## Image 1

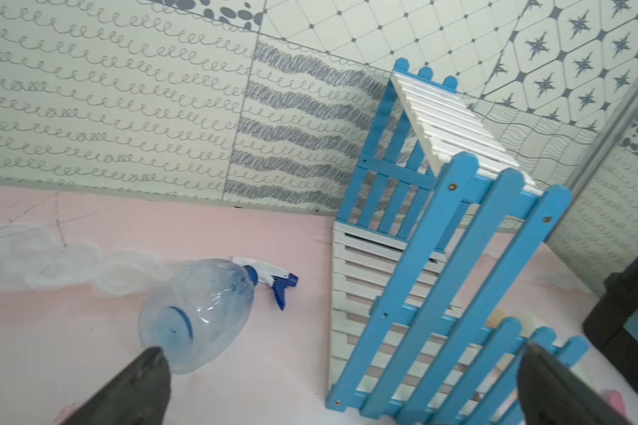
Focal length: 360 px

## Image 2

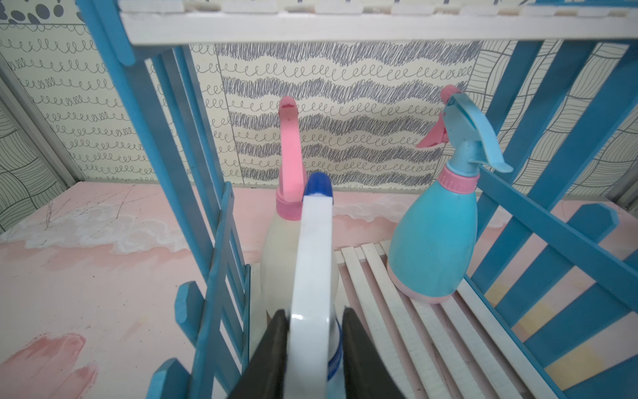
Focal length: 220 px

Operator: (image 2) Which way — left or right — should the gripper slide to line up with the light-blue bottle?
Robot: Right.
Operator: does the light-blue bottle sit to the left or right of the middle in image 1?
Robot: Left.
